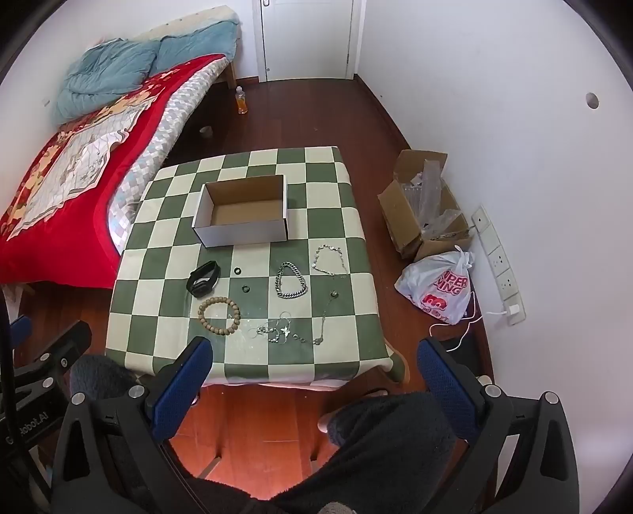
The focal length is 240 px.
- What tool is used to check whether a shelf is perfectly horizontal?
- A spirit level
- Who is nearer to the camera, the point at (308, 76) or the point at (429, 255)? Reply in plain English.
- Closer: the point at (429, 255)
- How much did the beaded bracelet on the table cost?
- I can't tell its price from the photo.
- What's the difference between how far the white plastic bag at pixel (439, 287) is and how far the checkered table at pixel (158, 285) is from the camera? Reply in plain English.
- 320 mm.
- What's the z-distance of the wall power strip at pixel (501, 265) from the camera? Reply in plain English.
- Around 674 mm.
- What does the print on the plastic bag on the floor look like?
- It has red lettering and graphics on a white background.
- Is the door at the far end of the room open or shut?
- Shut
